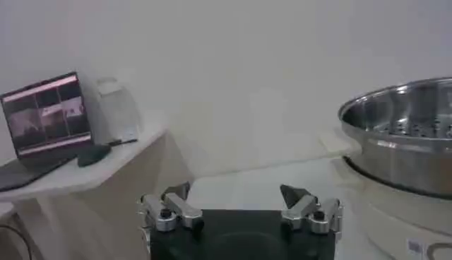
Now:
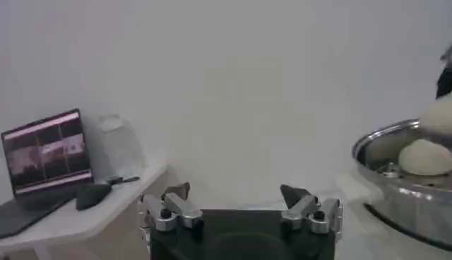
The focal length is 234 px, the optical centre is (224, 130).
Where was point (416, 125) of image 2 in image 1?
[401, 91]
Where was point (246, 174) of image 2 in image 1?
[240, 139]
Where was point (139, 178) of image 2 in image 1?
[137, 140]
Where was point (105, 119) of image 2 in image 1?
[103, 83]
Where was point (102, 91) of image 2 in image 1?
[98, 54]
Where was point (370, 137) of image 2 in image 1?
[357, 101]
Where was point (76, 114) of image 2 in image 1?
[74, 77]
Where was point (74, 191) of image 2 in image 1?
[75, 152]
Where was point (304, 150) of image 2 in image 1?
[297, 116]
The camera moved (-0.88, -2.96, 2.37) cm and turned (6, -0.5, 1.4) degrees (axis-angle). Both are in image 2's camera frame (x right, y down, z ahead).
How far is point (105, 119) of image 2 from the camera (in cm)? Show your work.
Same point in image 1: (103, 83)
Lens distortion: small
Without the rotation = (103, 83) rotated by (-6, 0.5, -1.4) degrees = (107, 111)
Disparity in y = 111 - 119 = -8 px, too small to triangulate
Depth ≈ 73.2 cm
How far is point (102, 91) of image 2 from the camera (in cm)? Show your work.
Same point in image 1: (98, 54)
Lens distortion: small
Without the rotation = (98, 54) rotated by (-6, 0.5, -1.4) degrees = (103, 84)
Disparity in y = 84 - 91 = -7 px, too small to triangulate
Depth ≈ 77.6 cm
